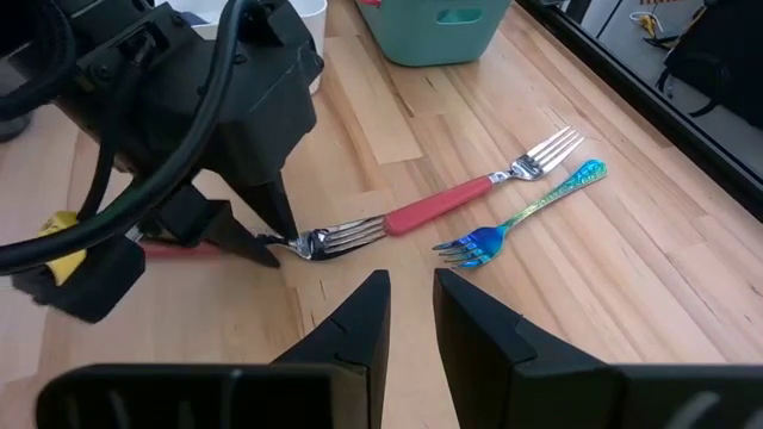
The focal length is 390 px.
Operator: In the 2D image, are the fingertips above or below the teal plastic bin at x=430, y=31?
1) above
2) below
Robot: 2) below
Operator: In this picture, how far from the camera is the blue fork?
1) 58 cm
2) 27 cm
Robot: 2) 27 cm
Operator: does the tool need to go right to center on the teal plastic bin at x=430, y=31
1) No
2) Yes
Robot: 2) Yes
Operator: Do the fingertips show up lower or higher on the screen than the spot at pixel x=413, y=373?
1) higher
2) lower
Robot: 1) higher
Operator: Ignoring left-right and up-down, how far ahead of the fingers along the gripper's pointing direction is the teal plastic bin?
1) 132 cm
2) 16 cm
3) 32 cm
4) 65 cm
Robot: 3) 32 cm
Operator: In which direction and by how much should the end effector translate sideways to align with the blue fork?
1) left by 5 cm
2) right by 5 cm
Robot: 2) right by 5 cm
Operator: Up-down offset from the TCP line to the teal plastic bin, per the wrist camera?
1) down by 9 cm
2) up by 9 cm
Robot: 2) up by 9 cm
